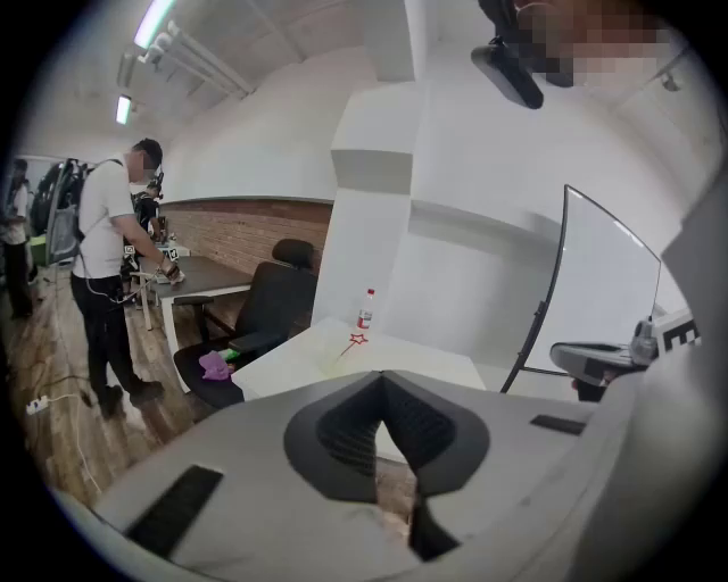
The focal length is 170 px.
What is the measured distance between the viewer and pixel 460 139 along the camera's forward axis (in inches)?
25.45

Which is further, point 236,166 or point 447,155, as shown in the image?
point 236,166

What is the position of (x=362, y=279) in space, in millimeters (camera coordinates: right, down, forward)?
(-27, -44, 853)

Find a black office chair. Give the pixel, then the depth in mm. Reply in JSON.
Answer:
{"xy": [273, 306], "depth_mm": 991}

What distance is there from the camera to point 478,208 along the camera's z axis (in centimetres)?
68.2

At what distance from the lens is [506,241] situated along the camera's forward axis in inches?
30.72

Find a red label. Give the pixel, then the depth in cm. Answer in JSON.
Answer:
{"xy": [363, 324], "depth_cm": 77.3}

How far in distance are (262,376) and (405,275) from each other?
82.0 cm

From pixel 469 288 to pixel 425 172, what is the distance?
0.65m

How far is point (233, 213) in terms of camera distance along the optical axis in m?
1.30

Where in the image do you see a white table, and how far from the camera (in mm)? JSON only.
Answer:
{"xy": [432, 365], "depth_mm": 650}

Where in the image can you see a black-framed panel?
(614, 284)

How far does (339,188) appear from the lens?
32.79 inches

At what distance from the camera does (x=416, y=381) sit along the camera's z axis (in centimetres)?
9.1

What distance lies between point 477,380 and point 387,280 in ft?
1.94

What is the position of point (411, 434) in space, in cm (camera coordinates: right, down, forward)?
(2.3, 7.9, 7.4)

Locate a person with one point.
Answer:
(108, 262)

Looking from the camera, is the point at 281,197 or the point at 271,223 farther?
the point at 271,223

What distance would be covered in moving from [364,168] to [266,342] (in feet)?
2.83

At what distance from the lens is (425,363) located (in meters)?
0.66

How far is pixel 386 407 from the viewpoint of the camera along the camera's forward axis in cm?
9.6

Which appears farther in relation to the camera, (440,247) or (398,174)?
(440,247)
